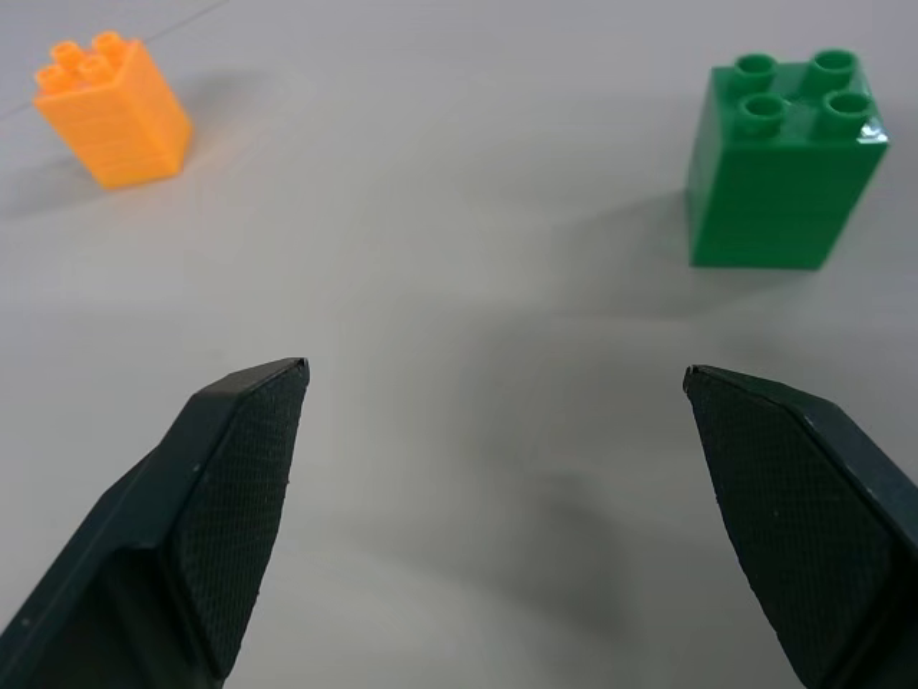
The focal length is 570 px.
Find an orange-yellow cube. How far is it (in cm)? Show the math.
Pixel: (114, 109)
Opposite edges: (65, 141), (164, 79)
Size in pixels = sqrt((164 - 65)^2 + (141 - 79)^2) = 117 px
Actual size ≈ 4.2 cm
Depth = focal length * actual size / size in pixels = 570 * 4.2 / 117 = 20.5 cm
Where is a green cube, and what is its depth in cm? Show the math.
Pixel: (785, 161)
Opposite edges: (783, 269), (791, 61)
Size in pixels = sqrt((791 - 783)^2 + (269 - 61)^2) = 208 px
Actual size ≈ 4.8 cm
Depth = focal length * actual size / size in pixels = 570 * 4.8 / 208 = 13.2 cm
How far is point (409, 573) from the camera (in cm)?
10.9
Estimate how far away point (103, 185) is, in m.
0.217
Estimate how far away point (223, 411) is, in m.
0.071
